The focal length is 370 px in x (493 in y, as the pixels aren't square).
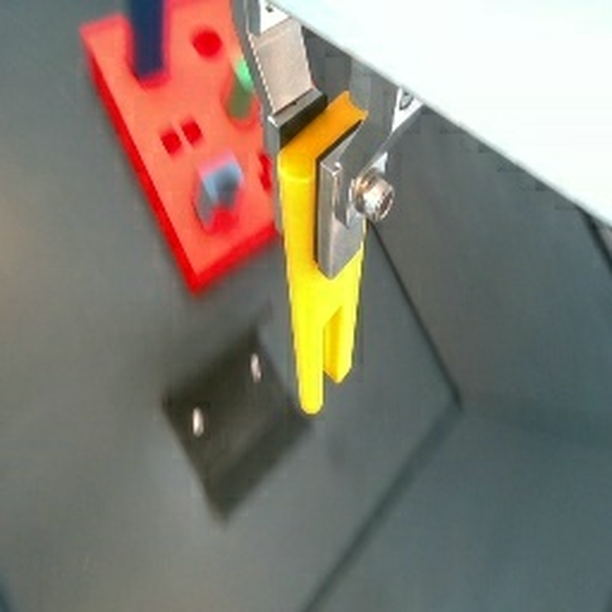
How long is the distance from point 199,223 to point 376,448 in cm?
29.0

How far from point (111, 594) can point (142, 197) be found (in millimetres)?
302

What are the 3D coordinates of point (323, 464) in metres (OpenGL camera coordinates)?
(0.029, -0.139, -0.433)

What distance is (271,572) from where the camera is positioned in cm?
39.0

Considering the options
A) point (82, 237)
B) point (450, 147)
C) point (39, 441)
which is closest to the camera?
point (39, 441)

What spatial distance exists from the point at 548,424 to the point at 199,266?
45.4 centimetres

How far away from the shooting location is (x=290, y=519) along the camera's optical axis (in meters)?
0.41

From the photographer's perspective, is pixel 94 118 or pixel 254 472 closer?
pixel 254 472

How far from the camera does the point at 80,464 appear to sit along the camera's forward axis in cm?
34.9

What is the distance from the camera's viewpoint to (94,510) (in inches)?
13.61

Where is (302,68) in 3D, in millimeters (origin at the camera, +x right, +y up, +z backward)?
(1, 63, -132)

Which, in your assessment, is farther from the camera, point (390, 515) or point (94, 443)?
point (390, 515)

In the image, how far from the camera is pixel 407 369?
50.1cm

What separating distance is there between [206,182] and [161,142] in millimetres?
87

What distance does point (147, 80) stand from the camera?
0.40 metres

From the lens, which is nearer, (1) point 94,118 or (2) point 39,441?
(2) point 39,441

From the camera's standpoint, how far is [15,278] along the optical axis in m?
0.36

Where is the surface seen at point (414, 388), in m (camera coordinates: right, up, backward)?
(0.155, -0.083, -0.499)

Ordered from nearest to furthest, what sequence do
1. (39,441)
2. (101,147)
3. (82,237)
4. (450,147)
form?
(39,441) < (82,237) < (101,147) < (450,147)

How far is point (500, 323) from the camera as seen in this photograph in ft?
1.58

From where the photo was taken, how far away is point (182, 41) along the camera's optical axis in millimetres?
422

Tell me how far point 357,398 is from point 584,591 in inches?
10.28

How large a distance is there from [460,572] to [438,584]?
0.083 feet
